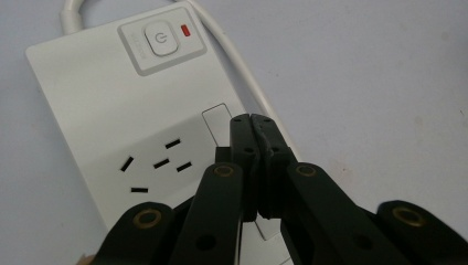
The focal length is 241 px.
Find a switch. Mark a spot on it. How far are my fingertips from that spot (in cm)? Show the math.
Where the fingertips would meet: pixel (255, 137), depth ≈ 11.2 cm
Switch: pixel (159, 40), depth ≈ 12.2 cm
Ahead = object depth - fingertip depth = 12.2 - 11.2 = 1.0 cm
Right of the fingertips ≈ -4.8 cm
Down from the fingertips ≈ -4.9 cm
Straight-line distance = sqrt(ahead^2 + right^2 + down^2) = sqrt(1.0^2 + (-4.8)^2 + (-4.9)^2) = 6.9 cm
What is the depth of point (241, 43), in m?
0.16
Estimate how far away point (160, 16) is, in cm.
12.5
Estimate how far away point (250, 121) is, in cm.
9.7
